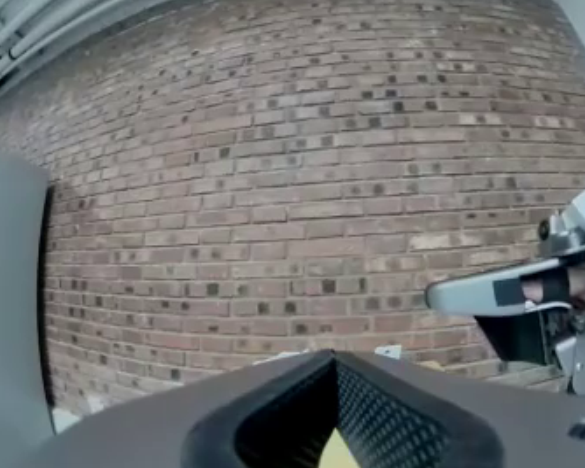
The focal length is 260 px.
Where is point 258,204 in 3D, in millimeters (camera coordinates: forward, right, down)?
(874, -113, -98)

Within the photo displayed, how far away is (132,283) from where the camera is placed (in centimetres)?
94.8

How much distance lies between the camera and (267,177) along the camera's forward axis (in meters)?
0.88

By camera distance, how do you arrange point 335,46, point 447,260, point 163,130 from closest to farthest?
point 447,260 → point 335,46 → point 163,130

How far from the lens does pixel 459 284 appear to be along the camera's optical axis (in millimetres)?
166

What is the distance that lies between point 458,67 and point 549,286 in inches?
41.14

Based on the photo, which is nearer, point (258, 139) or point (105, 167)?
point (258, 139)

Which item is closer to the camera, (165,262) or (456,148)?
(456,148)

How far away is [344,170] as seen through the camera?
825 millimetres

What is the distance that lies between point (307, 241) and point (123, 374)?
2.928ft

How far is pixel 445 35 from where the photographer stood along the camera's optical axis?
813mm

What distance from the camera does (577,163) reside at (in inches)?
24.88

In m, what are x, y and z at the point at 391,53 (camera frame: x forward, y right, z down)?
(0.851, 0.362, -0.701)

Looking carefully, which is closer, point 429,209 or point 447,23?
point 429,209

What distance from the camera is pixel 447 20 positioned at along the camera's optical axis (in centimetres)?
82.2

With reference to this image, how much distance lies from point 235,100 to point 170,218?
1.647 feet

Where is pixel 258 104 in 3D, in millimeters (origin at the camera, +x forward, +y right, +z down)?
(934, -136, -481)

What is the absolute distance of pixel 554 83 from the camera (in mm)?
682

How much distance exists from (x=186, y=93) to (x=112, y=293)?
857 mm

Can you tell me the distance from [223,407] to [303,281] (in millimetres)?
748

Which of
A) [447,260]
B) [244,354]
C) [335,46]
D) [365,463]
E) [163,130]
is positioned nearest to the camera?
[365,463]

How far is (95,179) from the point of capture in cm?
107.5

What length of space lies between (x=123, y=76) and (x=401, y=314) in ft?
5.41
